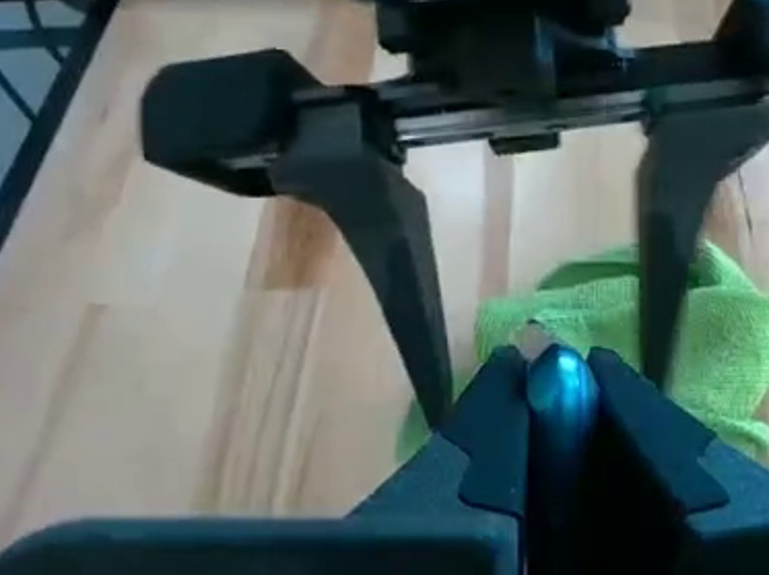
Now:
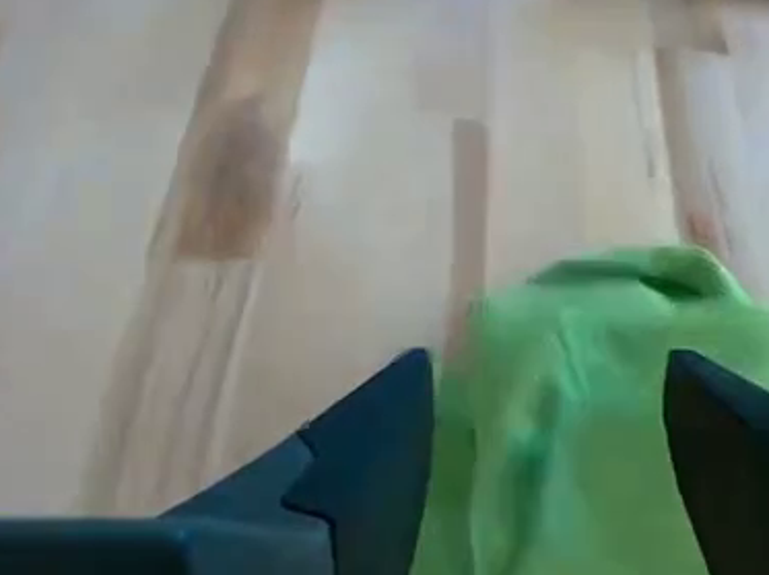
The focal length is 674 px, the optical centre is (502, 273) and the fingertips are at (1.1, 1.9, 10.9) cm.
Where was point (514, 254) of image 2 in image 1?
[532, 261]
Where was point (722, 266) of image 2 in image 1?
[722, 253]
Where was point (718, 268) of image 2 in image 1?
[715, 256]
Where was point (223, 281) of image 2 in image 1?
[298, 304]
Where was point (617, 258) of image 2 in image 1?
[614, 258]
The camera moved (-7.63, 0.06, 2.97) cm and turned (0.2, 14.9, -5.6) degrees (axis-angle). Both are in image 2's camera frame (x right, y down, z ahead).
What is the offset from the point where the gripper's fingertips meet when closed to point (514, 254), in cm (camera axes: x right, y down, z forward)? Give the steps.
Same point in image 1: (532, 261)
Lens distortion: small
Corrected for the turn = (532, 261) rotated by (-0.2, -14.9, 5.6) degrees = (356, 257)
Shift in x = 356 - 514 = -158 px
Pixels from centre = 356 - 502 = -146 px
Depth = (focal length × move right - pixels from centre × move ahead) / shift = (674 × (-7.63) - (-146) × 2.97) / (-158) = (-5142.62 - (-433.62)) / (-158) = -4709 / (-158) = 29.8 cm
Right of the camera = (x - centre x) × depth / focal length = (514 - 502) × 29.8 / 674 = 0.5 cm
Down from the camera = (y - centre y) × depth / focal length = (254 - 273) × 29.8 / 674 = -0.8 cm
Offset = (right, down, depth) - fingertips = (0.5, -0.8, 29.8) - (1.1, 1.9, 10.9) = (-0.6, -2.7, 18.9) cm
Is that point where the fingertips would close? no
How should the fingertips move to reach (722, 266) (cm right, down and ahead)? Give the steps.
Same point in image 1: (722, 253)
Lens distortion: small
Corrected for the turn = (722, 253) rotated by (-0.2, -14.9, 5.6) degrees = (540, 268)
Shift in x = 540 - 722 = -182 px
Pixels from centre = 540 - 502 = 38 px
Depth = (focal length × move right - pixels from centre × move ahead) / shift = (674 × (-7.63) - 38 × 2.97) / (-182) = (-5142.62 - 112.86) / (-182) = -5255.48 / (-182) = 28.9 cm
Right of the camera = (x - centre x) × depth / focal length = (722 - 502) × 28.9 / 674 = 9.4 cm
Down from the camera = (y - centre y) × depth / focal length = (266 - 273) × 28.9 / 674 = -0.3 cm
Offset = (right, down, depth) - fingertips = (9.4, -0.3, 28.9) - (1.1, 1.9, 10.9) = (8.3, -2.2, 18.0) cm
Is that point where the fingertips would close? no
